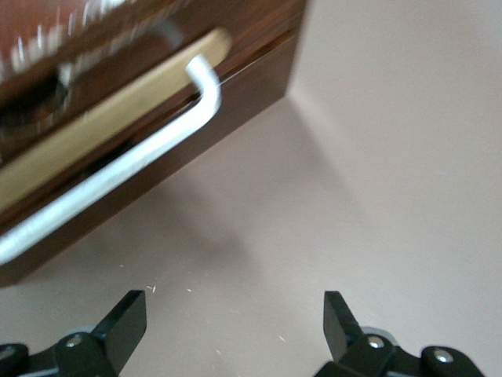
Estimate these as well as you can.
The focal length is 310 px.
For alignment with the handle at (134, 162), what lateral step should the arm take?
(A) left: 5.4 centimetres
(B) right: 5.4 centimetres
(A) left: 5.4 centimetres
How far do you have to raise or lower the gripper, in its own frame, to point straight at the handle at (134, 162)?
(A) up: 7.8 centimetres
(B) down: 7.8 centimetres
(A) up: 7.8 centimetres
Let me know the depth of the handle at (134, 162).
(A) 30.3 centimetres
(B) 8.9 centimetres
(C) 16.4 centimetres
(C) 16.4 centimetres
